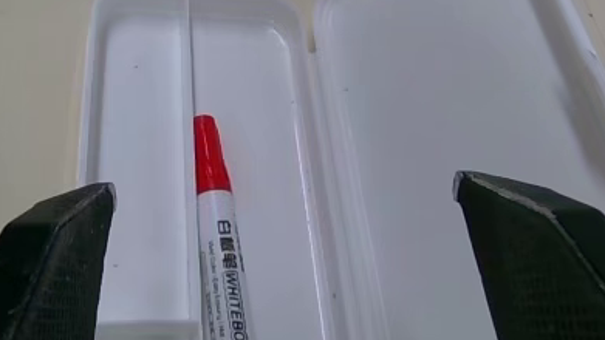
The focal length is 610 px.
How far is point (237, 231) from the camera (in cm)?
20.4
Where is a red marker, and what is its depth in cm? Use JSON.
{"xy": [225, 282], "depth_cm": 19.1}
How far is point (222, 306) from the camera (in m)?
0.188
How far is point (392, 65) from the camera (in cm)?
21.8
